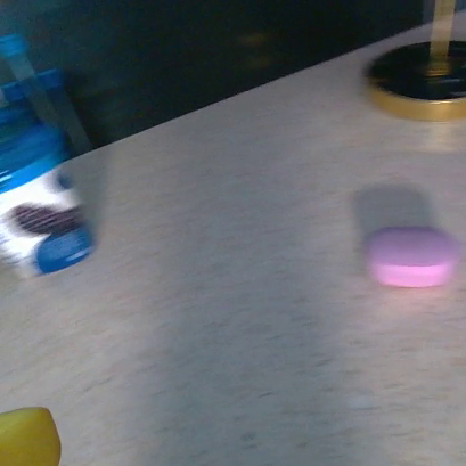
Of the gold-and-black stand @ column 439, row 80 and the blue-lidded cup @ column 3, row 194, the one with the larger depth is the gold-and-black stand.
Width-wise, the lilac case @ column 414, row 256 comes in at 57mm.
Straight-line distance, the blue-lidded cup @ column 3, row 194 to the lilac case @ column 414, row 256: 280mm.
